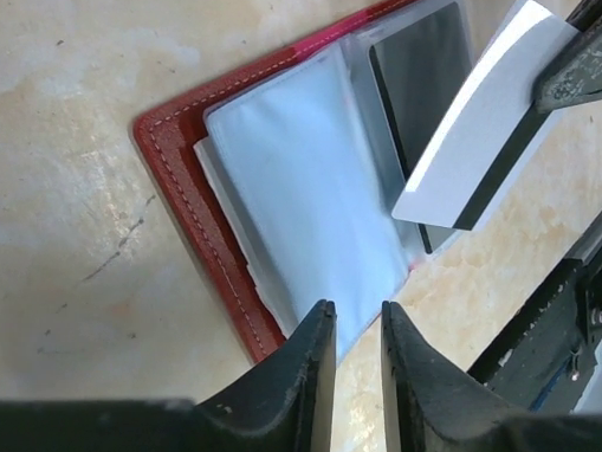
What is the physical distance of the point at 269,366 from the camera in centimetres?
9.6

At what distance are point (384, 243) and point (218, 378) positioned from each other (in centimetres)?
7.7

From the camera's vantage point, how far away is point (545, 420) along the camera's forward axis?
0.119 feet

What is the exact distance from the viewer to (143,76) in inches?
5.32

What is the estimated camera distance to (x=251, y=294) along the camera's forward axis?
0.514ft

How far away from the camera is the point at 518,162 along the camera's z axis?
7.95 inches

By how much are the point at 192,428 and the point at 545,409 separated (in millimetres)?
370

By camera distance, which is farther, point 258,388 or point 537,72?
point 537,72

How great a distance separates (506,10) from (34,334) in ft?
0.867

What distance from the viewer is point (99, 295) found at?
13.1cm

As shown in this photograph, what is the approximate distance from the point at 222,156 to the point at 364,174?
0.059m

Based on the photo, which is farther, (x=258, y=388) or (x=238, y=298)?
(x=238, y=298)

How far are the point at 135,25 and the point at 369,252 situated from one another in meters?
0.103

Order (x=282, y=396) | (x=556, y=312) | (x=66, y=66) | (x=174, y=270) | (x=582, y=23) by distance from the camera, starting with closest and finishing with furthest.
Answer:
(x=282, y=396)
(x=66, y=66)
(x=174, y=270)
(x=582, y=23)
(x=556, y=312)

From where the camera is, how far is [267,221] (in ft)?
0.496

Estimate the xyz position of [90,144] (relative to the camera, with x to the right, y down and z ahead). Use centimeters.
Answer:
(-4.9, -1.9, 12.8)

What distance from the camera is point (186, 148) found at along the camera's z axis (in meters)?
0.141

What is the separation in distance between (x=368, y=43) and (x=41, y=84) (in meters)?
0.100

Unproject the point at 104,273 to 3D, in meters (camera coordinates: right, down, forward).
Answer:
(-0.048, 0.012, 0.132)

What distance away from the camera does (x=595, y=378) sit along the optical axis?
43.2 centimetres

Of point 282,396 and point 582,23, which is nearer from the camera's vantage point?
point 282,396

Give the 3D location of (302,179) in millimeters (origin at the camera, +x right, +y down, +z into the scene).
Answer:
(1, -14, 160)

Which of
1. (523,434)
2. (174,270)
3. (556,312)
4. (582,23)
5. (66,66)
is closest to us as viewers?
(523,434)
